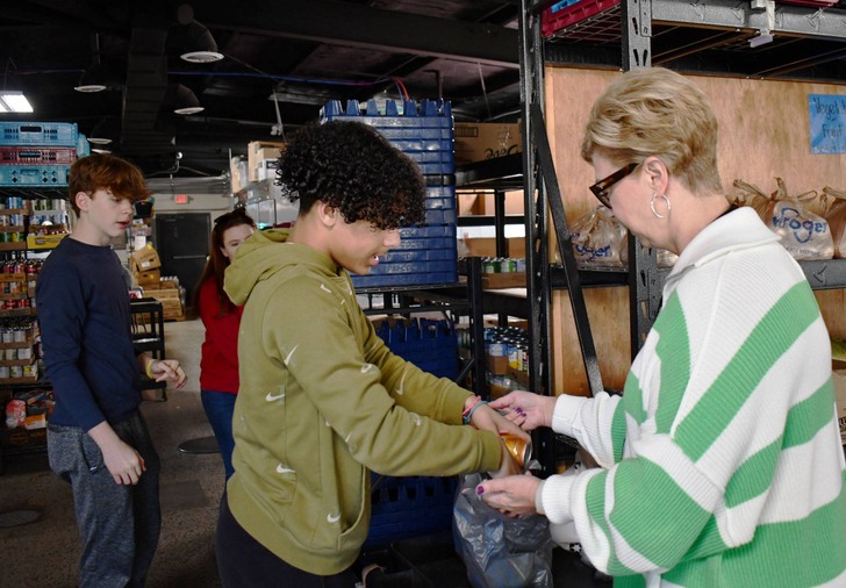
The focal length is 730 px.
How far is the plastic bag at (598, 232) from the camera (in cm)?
243.0
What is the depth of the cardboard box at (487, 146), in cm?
423.8
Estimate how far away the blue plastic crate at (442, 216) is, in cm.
330.3
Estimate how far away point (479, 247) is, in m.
5.97
